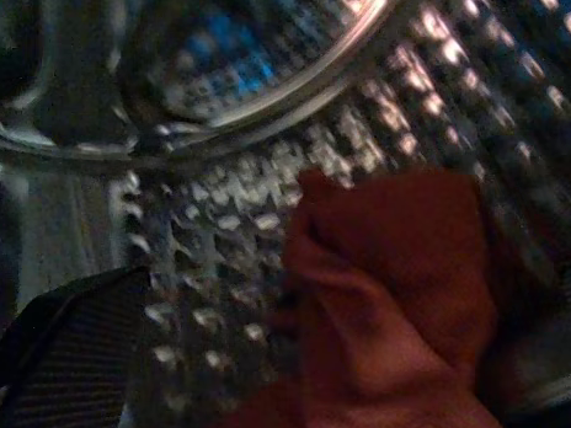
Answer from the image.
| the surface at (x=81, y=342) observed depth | 3.1 inches |
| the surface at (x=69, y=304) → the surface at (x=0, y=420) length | 0.9 inches |
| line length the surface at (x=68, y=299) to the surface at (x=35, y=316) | 0.2 inches |
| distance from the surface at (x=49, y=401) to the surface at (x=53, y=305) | 0.6 inches |
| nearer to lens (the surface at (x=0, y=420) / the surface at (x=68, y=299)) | the surface at (x=0, y=420) |
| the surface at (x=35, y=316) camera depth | 3.0 inches |
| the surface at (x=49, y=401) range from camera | 2.7 inches |
